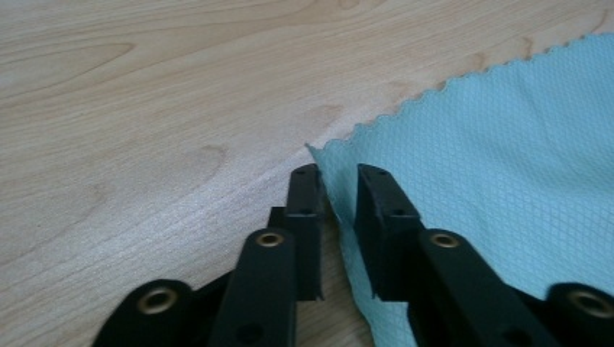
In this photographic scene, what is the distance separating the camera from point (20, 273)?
3.76 inches

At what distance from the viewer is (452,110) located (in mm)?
139

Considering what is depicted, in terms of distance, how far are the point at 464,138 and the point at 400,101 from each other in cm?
3.1

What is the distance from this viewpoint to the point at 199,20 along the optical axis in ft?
0.474

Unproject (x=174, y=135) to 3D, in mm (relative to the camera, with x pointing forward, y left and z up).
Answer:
(120, 51, 15)

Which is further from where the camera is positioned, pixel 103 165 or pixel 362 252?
pixel 103 165

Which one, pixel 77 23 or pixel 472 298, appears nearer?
pixel 472 298

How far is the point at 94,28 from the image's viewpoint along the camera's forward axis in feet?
0.447

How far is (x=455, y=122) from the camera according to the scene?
5.39 inches

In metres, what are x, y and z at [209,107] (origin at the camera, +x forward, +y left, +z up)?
(0.126, 0.039, 0.027)

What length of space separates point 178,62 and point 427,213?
0.116m

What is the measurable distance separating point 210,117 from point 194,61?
30 mm

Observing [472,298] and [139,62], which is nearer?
[472,298]

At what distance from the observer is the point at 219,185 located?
114 millimetres

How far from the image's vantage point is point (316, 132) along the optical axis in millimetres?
127

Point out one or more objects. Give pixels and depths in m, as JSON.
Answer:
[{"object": "cloth", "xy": [509, 145], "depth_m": 0.135}]

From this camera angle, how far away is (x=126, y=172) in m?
0.112

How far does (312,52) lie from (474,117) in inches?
3.09
